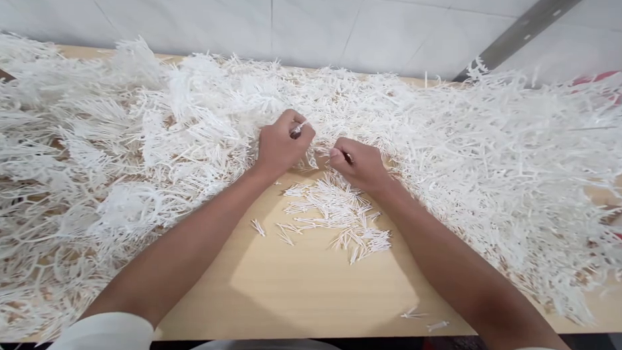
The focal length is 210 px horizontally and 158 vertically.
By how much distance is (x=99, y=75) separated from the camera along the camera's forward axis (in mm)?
258

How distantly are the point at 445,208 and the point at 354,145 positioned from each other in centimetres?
20.9

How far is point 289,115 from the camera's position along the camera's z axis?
0.934 feet

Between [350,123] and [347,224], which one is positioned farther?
[350,123]

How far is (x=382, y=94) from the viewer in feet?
1.371

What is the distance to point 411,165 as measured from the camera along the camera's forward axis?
0.360 metres

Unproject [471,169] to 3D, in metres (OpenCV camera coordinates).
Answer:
(0.255, -0.012, 0.351)

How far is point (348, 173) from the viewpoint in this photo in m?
0.290

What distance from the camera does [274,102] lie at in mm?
301

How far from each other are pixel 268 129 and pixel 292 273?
0.254m

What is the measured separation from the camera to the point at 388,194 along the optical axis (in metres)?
0.302

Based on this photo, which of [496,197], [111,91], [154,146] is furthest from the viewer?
[496,197]

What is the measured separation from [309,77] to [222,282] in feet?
1.632

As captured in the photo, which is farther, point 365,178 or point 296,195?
point 296,195

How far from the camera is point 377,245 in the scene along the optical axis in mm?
312

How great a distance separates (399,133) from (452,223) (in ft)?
0.689

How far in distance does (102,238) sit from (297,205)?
10.14 inches

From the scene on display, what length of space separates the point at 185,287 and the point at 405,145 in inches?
15.90

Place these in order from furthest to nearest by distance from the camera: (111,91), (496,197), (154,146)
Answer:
(496,197), (111,91), (154,146)

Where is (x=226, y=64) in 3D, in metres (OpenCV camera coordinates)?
(-0.158, -0.275, 0.386)

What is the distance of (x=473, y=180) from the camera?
0.350 metres

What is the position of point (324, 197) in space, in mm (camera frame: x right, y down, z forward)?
(20, 45, 329)
